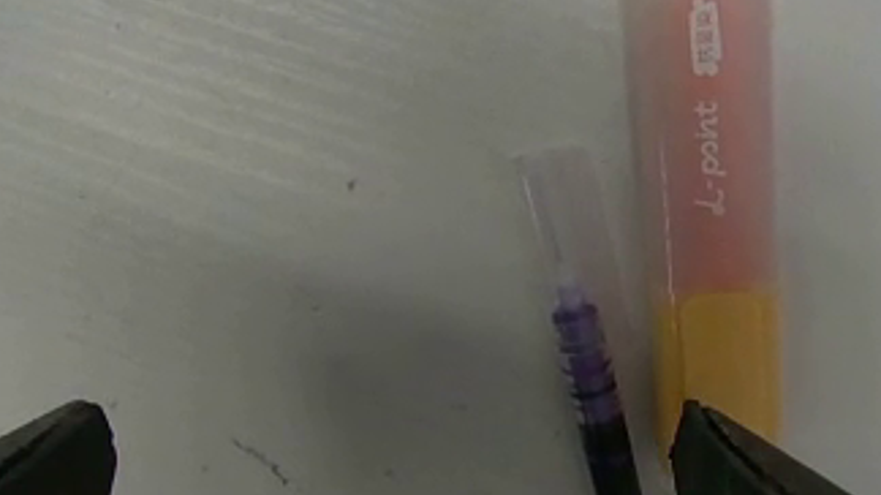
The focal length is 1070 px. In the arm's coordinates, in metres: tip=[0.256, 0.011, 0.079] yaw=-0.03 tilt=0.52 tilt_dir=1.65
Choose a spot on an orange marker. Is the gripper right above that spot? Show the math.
Orange marker: pixel (697, 20)
Going straight down, the gripper lands at: (427, 264)
Gap right in the image ~ 0.049 m
Gap up in the image ~ 0.049 m
Image right, in the arm's axes = (cos(yaw), sin(yaw)) = (cos(-0.03), sin(-0.03)) = (1.000, -0.030)
Image up, in the arm's axes = (-sin(yaw), cos(yaw)) = (0.030, 1.000)
Move = gap right * image right + gap up * image up = 0.049 * (1.000, -0.030) + 0.049 * (0.030, 1.000) = (0.050, 0.048) m
New position = tip + move = (0.256, 0.011) + (0.050, 0.048) = (0.306, 0.059) m
Distance to move = sqrt(0.050**2 + 0.048**2) = 0.069 m
Lined up (within 0.02 m)? 0.069 >= 0.02, so no
